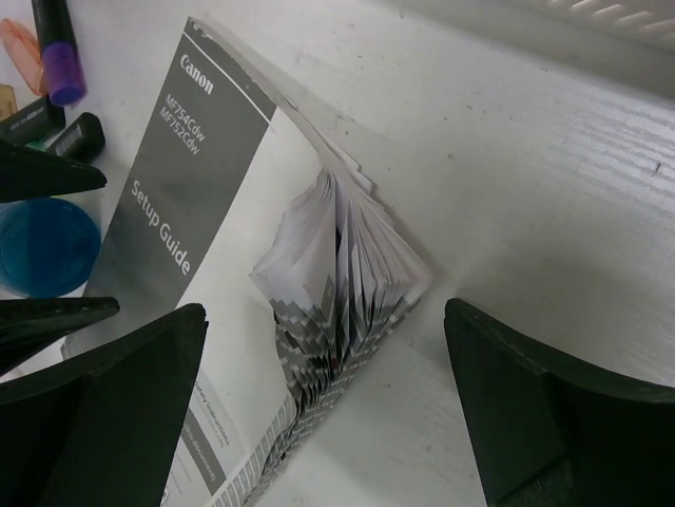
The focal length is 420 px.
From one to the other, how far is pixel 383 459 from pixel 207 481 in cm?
10.0

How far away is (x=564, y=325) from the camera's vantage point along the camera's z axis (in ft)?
0.43

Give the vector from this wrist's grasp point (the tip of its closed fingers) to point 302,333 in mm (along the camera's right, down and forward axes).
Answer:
(-6, 3, -27)

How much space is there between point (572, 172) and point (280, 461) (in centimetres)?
15.8

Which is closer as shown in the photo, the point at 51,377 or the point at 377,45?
the point at 51,377

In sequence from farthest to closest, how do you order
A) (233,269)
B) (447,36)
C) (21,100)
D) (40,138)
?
(21,100) > (40,138) > (233,269) > (447,36)

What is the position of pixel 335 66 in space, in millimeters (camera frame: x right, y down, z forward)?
(-2, -77, 169)

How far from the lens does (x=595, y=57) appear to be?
12.0cm

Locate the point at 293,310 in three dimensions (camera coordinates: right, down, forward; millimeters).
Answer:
(-13, 15, 118)

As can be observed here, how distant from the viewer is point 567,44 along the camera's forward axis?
0.12 meters

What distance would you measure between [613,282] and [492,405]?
2.18 inches

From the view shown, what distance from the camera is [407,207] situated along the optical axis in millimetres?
157

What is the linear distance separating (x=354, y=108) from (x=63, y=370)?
0.431 ft

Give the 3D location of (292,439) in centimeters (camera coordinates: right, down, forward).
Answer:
(-1.9, 7.4, 16.8)

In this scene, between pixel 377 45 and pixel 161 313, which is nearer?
pixel 377 45

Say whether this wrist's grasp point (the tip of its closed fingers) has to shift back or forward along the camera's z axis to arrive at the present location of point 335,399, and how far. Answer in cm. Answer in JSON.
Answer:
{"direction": "forward", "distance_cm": 2.1}

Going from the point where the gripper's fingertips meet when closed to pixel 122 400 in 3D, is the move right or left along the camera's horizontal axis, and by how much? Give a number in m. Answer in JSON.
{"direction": "left", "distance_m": 0.043}

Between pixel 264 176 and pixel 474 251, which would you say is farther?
pixel 264 176

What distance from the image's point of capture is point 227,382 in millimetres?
198

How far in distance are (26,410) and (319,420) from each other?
135 millimetres

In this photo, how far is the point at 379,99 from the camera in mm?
160

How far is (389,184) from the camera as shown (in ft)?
0.53

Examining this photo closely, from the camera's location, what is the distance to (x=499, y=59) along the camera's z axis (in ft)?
0.44

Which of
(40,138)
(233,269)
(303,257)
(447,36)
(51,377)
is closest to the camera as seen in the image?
(51,377)

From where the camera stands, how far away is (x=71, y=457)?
0.07m

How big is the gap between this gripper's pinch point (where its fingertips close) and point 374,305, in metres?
0.03

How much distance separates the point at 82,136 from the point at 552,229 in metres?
0.28
